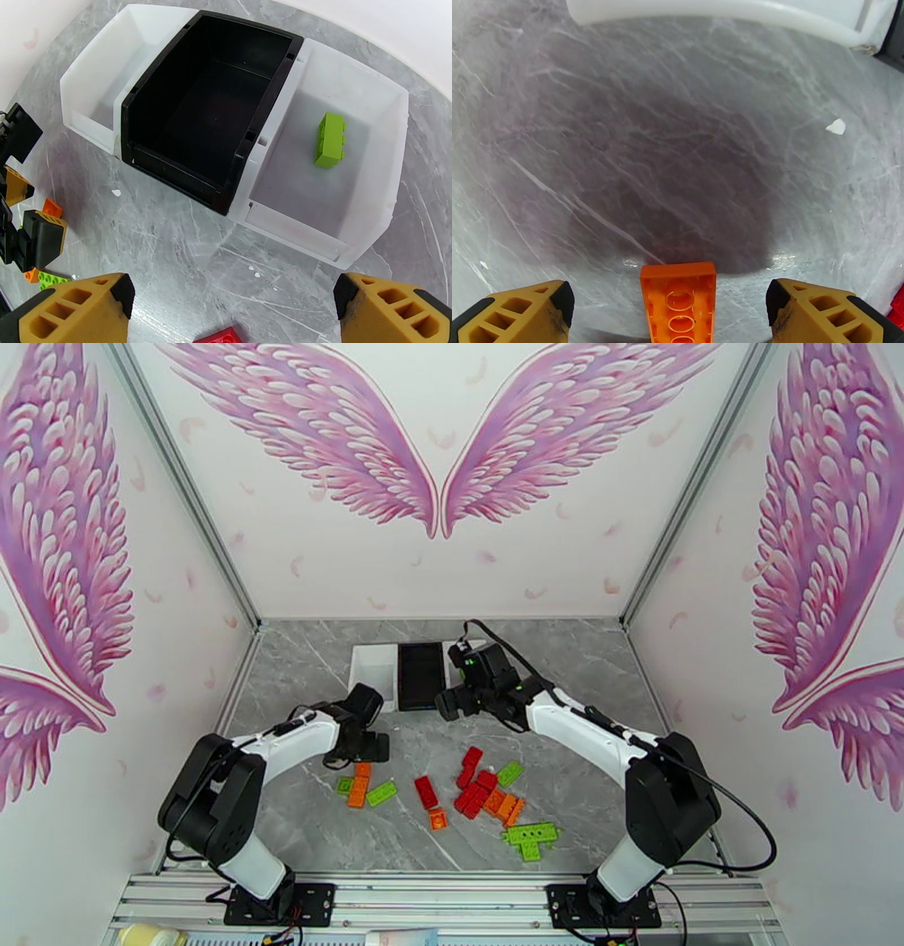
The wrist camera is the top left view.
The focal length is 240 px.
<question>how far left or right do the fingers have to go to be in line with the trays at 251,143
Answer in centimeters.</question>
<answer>1.1 centimeters to the right</answer>
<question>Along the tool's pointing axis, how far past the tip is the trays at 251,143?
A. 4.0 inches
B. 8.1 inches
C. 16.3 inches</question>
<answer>A. 4.0 inches</answer>
